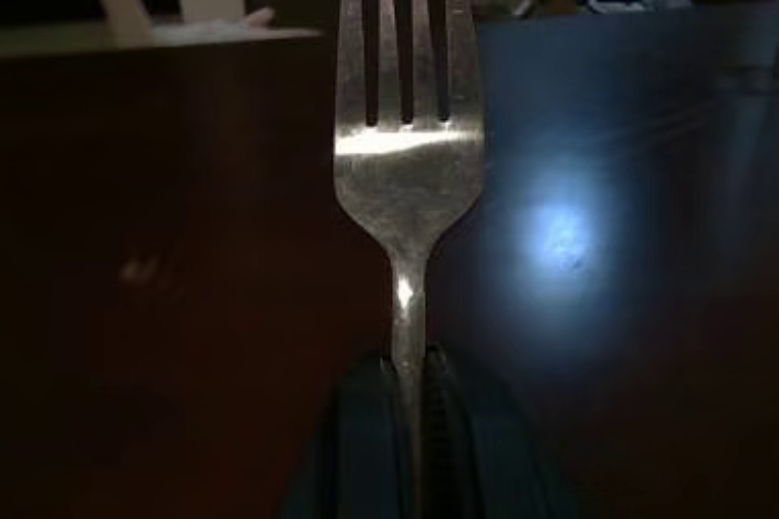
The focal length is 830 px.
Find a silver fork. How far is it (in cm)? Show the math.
Pixel: (407, 178)
Edge pixels: (336, 193), (479, 193)
Size in pixels = 479 - 336 = 143 px
Real size ≈ 2.2 cm
Distance from the camera = focal length · real size / size in pixels = 830 · 2.2 / 143 = 12.8 cm
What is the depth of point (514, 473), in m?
0.079
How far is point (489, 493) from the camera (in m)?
0.077
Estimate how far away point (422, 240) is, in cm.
12.0
